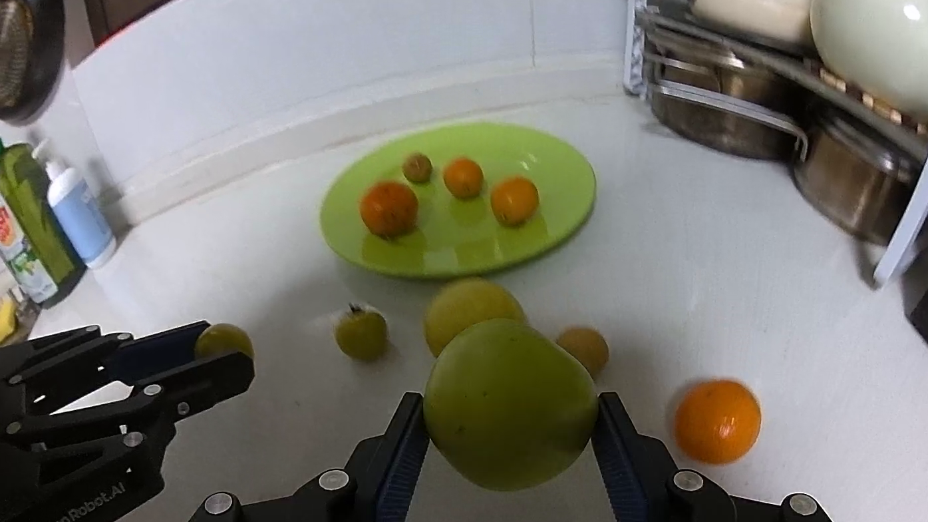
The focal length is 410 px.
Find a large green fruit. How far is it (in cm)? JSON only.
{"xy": [509, 405], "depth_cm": 9.6}
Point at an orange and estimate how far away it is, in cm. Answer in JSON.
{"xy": [716, 417], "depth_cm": 15.2}
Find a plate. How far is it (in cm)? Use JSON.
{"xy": [458, 237], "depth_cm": 29.0}
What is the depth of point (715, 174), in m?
0.35
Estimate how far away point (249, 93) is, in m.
0.36
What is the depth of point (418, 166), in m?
0.33
